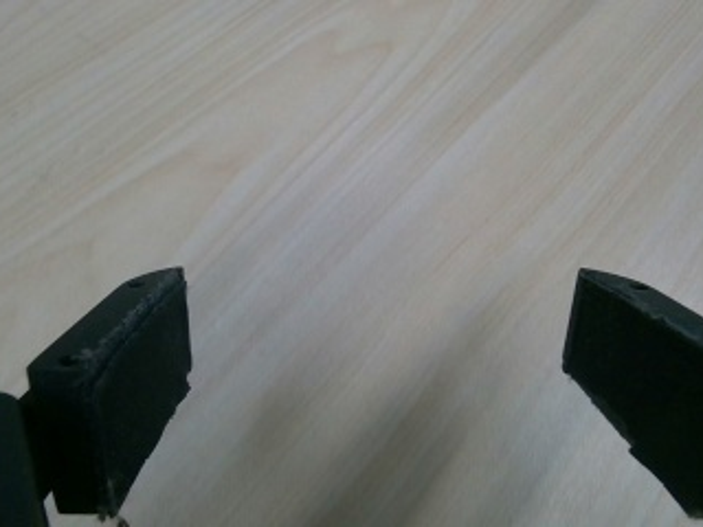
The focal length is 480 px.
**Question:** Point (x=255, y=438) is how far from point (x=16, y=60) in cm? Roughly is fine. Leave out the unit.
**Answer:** 18

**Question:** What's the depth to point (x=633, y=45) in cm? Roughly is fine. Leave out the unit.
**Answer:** 19

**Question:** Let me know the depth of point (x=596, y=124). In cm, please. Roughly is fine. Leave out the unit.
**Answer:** 17

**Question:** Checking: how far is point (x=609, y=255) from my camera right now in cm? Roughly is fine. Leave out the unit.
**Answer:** 15

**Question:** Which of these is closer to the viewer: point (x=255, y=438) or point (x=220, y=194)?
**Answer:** point (x=255, y=438)

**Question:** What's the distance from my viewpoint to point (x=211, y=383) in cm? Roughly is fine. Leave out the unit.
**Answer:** 13

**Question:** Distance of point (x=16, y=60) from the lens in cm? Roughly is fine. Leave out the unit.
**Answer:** 18

